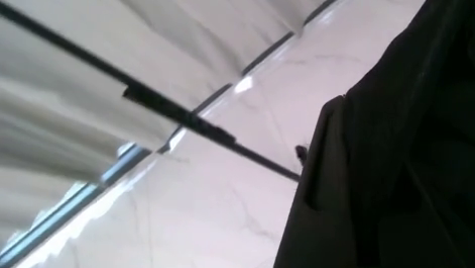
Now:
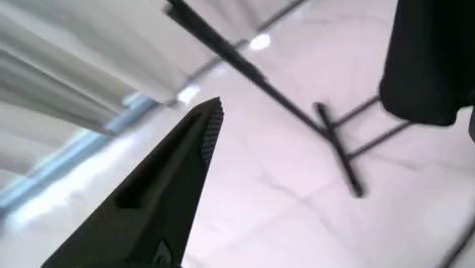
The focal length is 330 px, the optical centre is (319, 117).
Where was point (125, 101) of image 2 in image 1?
[119, 152]
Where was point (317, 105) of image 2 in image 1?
[297, 149]
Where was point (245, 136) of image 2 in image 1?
[232, 180]
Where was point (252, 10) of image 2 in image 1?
[235, 55]
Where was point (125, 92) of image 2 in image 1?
[117, 143]
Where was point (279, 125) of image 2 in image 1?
[264, 169]
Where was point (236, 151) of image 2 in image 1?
[224, 196]
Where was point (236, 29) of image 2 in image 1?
[220, 76]
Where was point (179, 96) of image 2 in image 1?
[170, 143]
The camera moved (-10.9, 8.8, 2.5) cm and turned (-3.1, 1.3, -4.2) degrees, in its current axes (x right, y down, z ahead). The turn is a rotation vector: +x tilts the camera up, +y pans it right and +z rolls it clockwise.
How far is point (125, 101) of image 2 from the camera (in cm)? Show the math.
Match in image 1: (119, 152)
Lens distortion: small
Without the rotation = (119, 152) rotated by (3.1, -1.3, 4.2) degrees = (108, 119)
Parallax in y = 119 - 101 = 18 px
Pixels from centre = 119 - 117 = 2 px
Depth = (focal length × move down - pixels from centre × move ahead) / parallax = (330 × 8.8 - 2 × 2.5) / 18 = (2904 - 5) / 18 = 2899 / 18 = 161.1 cm
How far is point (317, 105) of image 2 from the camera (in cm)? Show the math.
Match in image 1: (297, 149)
Lens distortion: small
Without the rotation = (297, 149) rotated by (3.1, -1.3, 4.2) degrees = (288, 129)
Parallax in x = 288 - 317 = -29 px
Pixels from centre = 288 - 319 = -31 px
Depth = (focal length × move right - pixels from centre × move ahead) / parallax = (330 × (-10.9) - (-31) × 2.5) / (-29) = (-3597 - (-77.5)) / (-29) = -3519.5 / (-29) = 121.4 cm
